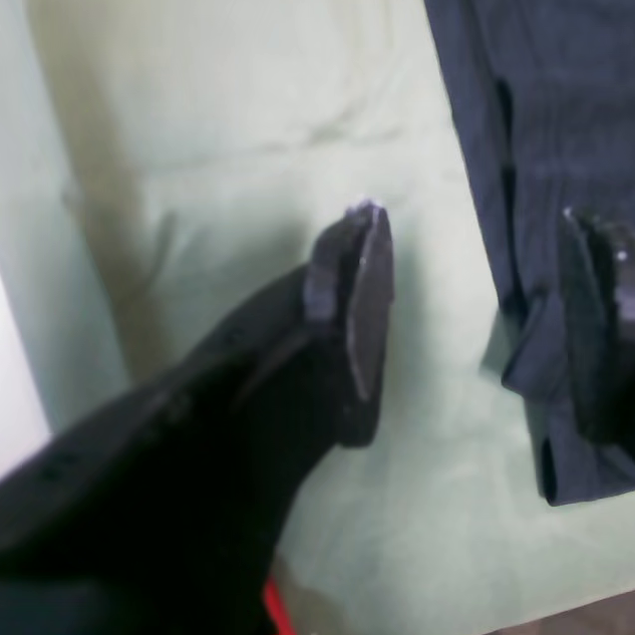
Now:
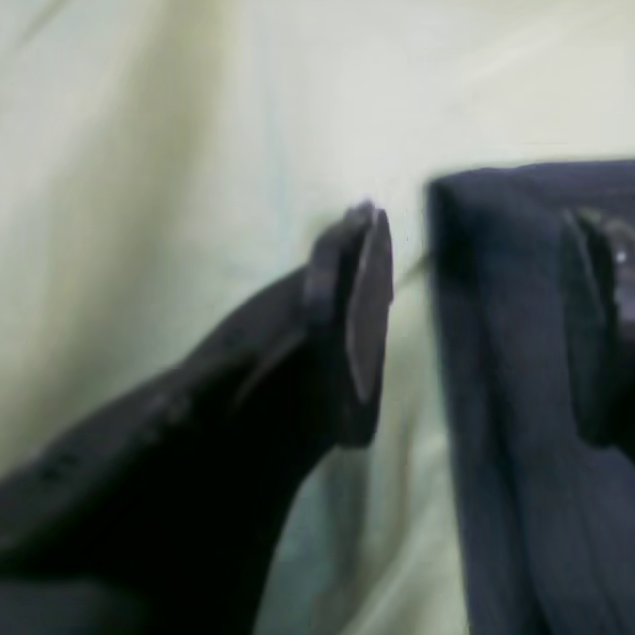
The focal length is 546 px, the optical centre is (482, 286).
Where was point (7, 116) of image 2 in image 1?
out of view
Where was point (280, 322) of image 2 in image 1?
on the gripper
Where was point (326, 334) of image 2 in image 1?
on the gripper
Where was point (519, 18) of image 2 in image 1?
out of view
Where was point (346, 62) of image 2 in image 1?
out of view
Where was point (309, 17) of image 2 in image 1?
out of view
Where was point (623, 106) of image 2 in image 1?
out of view
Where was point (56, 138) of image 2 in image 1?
out of view
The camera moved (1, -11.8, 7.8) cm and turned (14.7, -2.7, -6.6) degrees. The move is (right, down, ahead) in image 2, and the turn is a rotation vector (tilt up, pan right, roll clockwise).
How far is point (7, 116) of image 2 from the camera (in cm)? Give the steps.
In image 1: out of view, so can't triangulate
Depth: about 17.7 cm
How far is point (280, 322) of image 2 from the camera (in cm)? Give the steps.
In image 1: it moves with the camera, so can't triangulate
Depth: about 8.1 cm
